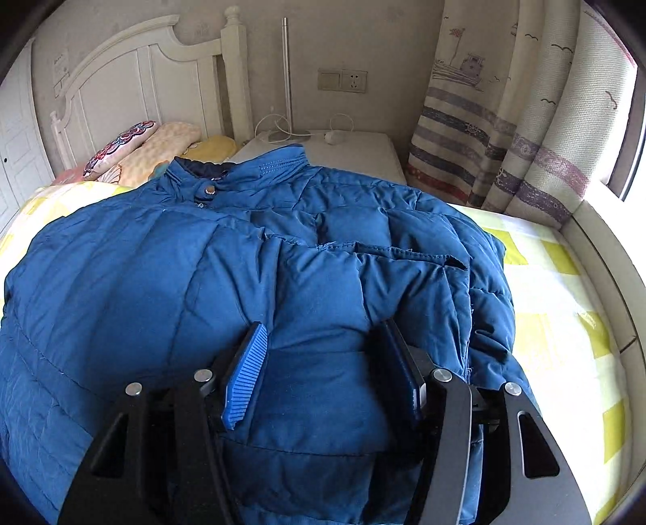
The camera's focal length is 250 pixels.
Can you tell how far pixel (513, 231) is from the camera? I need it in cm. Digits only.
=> 23.2
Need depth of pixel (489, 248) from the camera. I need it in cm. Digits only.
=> 15.6
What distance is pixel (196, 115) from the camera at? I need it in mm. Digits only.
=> 779
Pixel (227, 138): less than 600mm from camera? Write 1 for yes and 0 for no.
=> 0
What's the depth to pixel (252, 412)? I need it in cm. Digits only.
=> 8.4
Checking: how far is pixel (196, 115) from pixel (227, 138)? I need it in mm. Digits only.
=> 193
